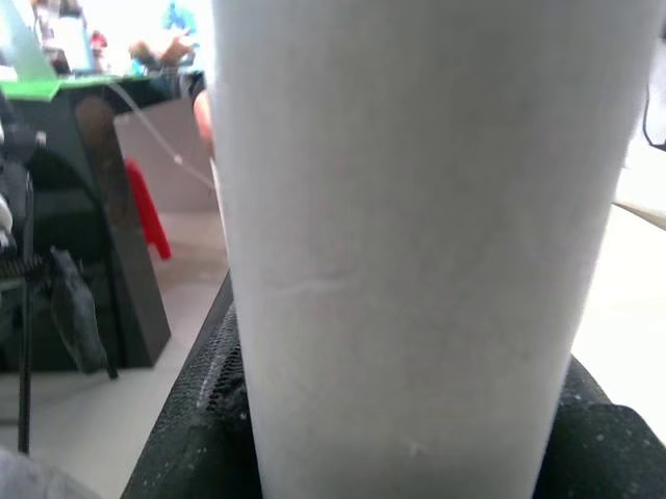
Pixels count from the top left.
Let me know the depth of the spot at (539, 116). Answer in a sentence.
In this image, the depth of the spot at (539, 116) is roughly 4.3 centimeters.
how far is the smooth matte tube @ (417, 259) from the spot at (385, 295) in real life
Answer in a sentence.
The direct distance between the spot at (385, 295) and the smooth matte tube @ (417, 259) works out to 0.6 centimeters.
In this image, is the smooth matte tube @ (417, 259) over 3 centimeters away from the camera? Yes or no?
yes
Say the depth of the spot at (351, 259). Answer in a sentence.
The depth of the spot at (351, 259) is 4.9 centimeters.
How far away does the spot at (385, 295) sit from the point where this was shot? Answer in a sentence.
The range from the camera to the spot at (385, 295) is 5.0 centimeters.
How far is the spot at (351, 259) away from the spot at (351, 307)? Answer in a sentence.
The real-world distance between the spot at (351, 259) and the spot at (351, 307) is approximately 0.6 centimeters.
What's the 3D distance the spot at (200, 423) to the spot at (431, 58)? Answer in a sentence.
The straight-line distance between the spot at (200, 423) and the spot at (431, 58) is 5.5 centimeters.
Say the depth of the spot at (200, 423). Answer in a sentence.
The z-distance from the camera to the spot at (200, 423) is 5.9 centimeters.
